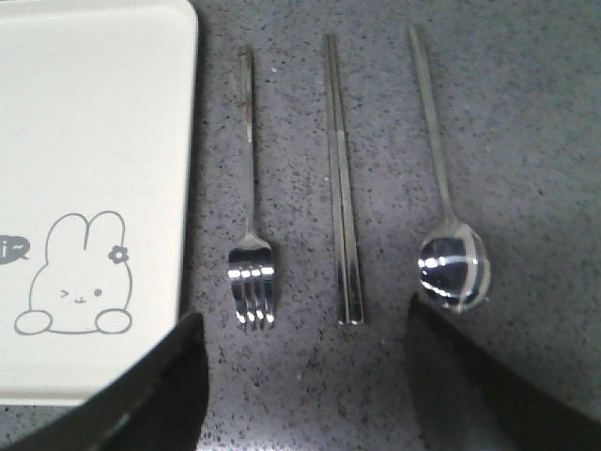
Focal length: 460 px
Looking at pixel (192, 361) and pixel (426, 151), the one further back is pixel (426, 151).
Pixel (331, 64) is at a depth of 30.3 centimeters.
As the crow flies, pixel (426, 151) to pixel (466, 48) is 7.8 centimeters.
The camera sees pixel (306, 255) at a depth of 26.4 centimeters.
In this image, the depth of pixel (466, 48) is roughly 29.9 centimeters.
